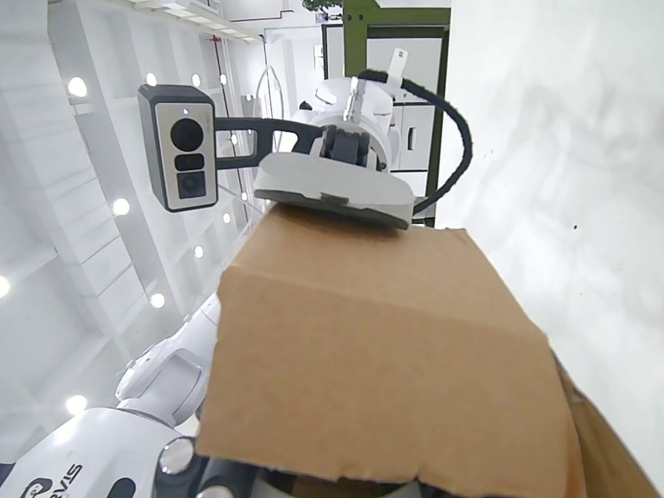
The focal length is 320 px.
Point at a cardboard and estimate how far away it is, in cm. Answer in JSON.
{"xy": [370, 354], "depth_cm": 7.3}
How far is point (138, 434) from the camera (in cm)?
37.9
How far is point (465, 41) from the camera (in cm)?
42.7
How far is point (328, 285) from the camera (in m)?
0.082
